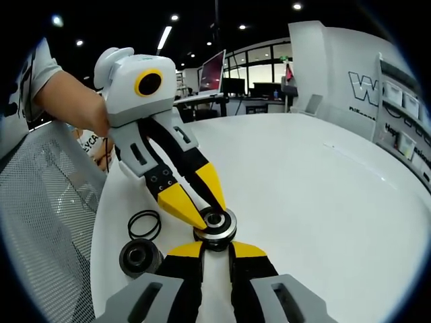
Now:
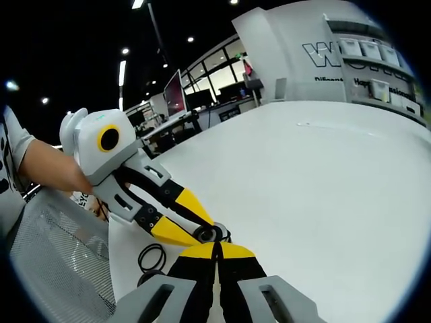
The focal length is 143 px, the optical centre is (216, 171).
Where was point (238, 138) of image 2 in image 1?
[264, 135]
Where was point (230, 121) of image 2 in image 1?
[260, 116]
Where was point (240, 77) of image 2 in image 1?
[278, 79]
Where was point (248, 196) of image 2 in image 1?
[263, 192]
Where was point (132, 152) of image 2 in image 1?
[166, 107]
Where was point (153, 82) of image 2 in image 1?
[192, 55]
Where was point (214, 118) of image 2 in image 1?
[241, 108]
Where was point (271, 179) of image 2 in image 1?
[289, 184]
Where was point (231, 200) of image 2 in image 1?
[245, 191]
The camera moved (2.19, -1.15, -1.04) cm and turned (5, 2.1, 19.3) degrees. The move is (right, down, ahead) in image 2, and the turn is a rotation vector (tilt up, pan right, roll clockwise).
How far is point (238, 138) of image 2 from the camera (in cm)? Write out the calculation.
In image 1: (264, 135)
Lens distortion: small
With the camera's turn undone = (264, 135) rotated by (-5, -2.1, -19.3) degrees = (245, 136)
Parallax in x = 245 - 238 = 7 px, too small to triangulate
Depth ~ 43.0 cm
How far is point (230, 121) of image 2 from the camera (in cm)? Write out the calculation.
In image 1: (260, 116)
Lens distortion: too large to triangulate
Depth ~ 72.6 cm
